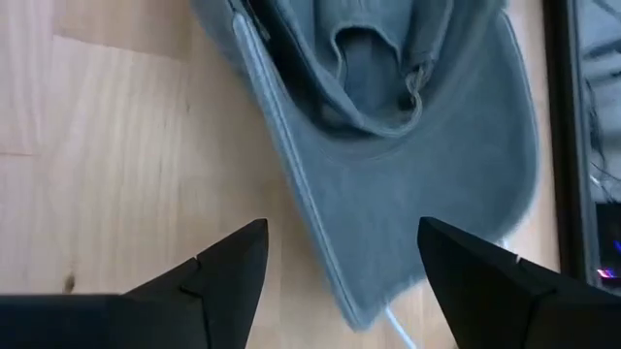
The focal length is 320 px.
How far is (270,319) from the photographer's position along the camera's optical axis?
0.484 feet

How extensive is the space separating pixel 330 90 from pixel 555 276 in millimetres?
94

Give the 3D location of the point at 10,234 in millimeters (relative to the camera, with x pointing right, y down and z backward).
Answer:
(-104, 20, -107)

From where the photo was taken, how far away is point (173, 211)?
132mm

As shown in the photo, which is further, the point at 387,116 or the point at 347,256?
the point at 387,116

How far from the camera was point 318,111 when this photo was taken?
0.472ft

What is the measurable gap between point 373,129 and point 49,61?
0.132m

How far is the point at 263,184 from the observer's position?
0.152 metres

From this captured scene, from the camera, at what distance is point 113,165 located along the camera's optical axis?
123mm

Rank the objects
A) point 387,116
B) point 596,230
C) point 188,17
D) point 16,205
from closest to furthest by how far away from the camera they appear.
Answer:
point 16,205
point 188,17
point 387,116
point 596,230

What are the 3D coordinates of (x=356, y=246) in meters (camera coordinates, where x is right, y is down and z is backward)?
(0.020, 0.032, -0.143)

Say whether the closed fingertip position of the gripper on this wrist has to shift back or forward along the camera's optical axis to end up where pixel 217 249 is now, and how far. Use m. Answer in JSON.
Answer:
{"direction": "back", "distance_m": 0.031}

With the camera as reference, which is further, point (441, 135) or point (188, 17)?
point (441, 135)

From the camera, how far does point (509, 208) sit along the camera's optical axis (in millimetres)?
169

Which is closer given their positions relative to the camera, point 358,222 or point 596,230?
point 358,222

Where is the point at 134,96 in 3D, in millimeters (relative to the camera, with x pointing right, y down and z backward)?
(-74, -33, -129)

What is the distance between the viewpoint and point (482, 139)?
0.568 ft

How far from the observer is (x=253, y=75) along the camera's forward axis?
95 mm

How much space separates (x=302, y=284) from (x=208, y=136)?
0.278 ft

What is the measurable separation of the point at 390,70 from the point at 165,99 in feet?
0.383

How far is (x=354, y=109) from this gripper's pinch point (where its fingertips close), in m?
0.056

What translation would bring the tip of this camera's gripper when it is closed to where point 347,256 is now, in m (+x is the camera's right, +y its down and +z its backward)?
(0.005, 0.016, -0.026)

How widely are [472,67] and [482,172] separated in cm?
5.9

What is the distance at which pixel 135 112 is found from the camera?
129 millimetres

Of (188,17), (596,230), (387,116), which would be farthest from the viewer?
(596,230)

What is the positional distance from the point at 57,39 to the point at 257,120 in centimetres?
8.3

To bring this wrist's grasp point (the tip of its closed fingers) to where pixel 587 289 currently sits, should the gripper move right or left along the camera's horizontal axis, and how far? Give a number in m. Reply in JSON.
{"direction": "right", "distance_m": 0.042}
